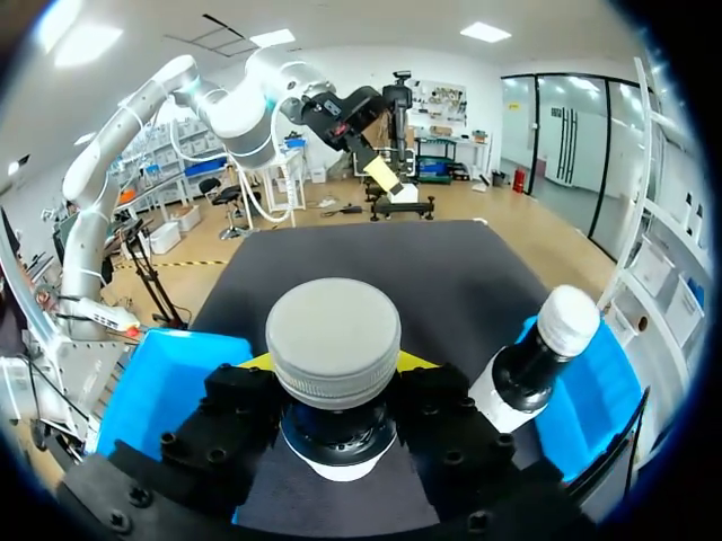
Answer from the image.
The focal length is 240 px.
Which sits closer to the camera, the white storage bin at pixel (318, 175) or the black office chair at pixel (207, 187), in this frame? black office chair
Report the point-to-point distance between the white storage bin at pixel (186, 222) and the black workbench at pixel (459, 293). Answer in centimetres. 311.3
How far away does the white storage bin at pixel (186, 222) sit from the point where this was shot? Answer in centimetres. 248.6
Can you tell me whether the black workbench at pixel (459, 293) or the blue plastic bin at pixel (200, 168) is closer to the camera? black workbench
